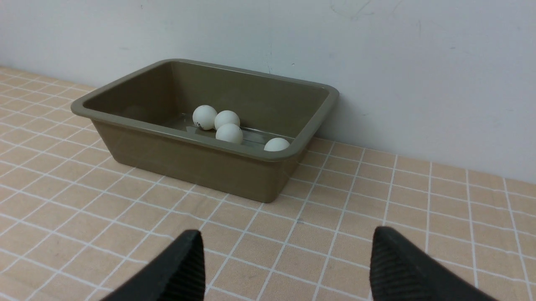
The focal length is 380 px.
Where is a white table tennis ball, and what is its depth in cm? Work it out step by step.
Position in the image: (203, 117)
Edge pixels: (201, 128), (207, 105)
Size in pixels = √((207 - 201)² + (128 - 105)²) = 24 px
Physical size ≈ 3.8 cm
Distance = focal length × physical size / size in pixels = 380 × 3.8 / 24 = 60.2 cm
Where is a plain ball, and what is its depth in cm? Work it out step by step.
Position in the image: (226, 117)
Edge pixels: (214, 121), (238, 117)
Size in pixels = √((238 - 214)² + (121 - 117)²) = 24 px
Physical size ≈ 3.7 cm
Distance = focal length × physical size / size in pixels = 380 × 3.7 / 24 = 58.6 cm
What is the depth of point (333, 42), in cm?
54.2
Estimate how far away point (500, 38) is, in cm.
46.3
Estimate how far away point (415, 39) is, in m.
0.500
